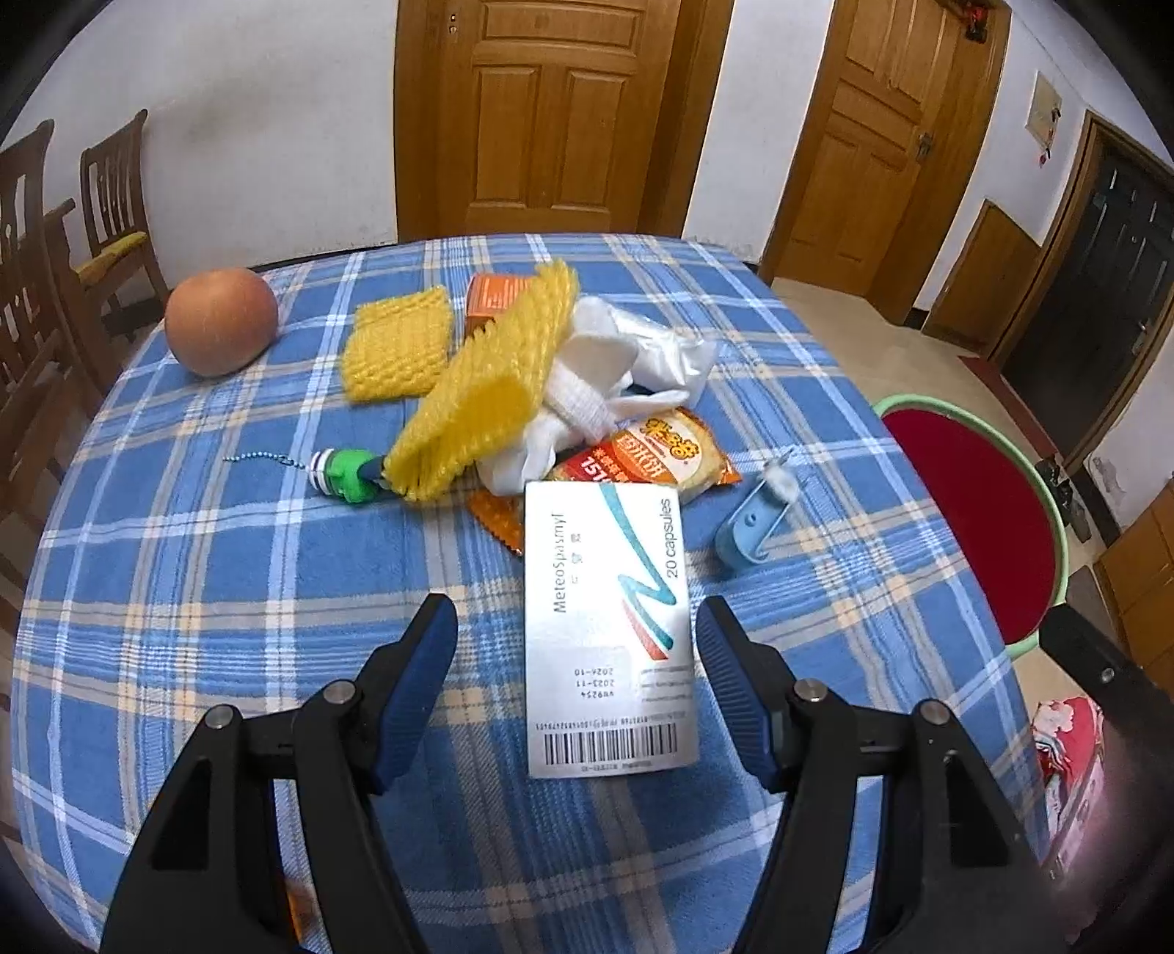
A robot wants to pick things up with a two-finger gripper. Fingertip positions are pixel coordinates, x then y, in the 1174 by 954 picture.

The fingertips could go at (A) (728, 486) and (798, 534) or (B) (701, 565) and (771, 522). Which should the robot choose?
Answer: A

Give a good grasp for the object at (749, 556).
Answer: [[696, 482], [811, 560]]

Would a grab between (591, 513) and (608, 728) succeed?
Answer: No

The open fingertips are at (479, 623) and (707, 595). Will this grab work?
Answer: Yes

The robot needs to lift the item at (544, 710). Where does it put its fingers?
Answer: [[490, 646], [705, 640]]

